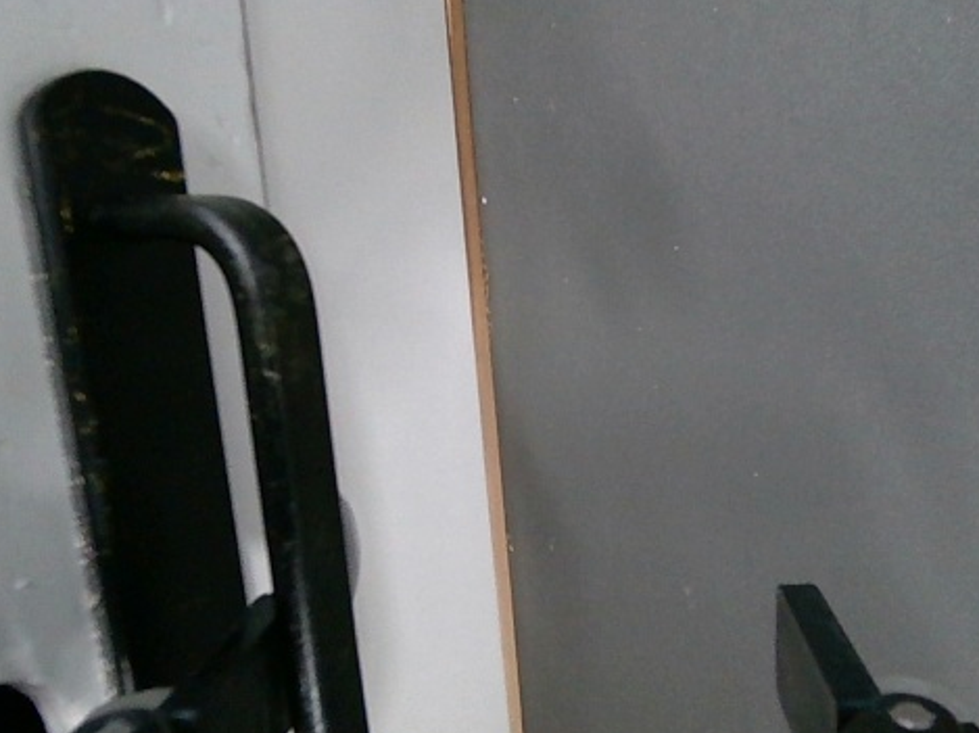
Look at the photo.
Work out how much the end effector should move sideways and vertically to point at the black bar handle at (284, 514). Use centimeters. No need to be exact.
Answer:
left: 4 centimetres, then up: 4 centimetres
